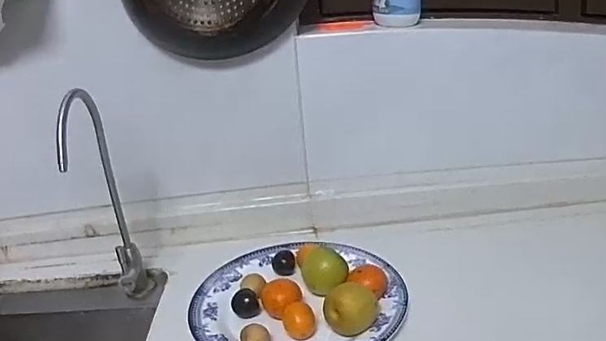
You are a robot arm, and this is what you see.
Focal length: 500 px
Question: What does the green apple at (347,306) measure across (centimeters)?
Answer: 4.9 cm

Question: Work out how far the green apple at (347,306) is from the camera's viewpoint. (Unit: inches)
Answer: 17.4 in

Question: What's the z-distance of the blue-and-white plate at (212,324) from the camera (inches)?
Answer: 18.6 in

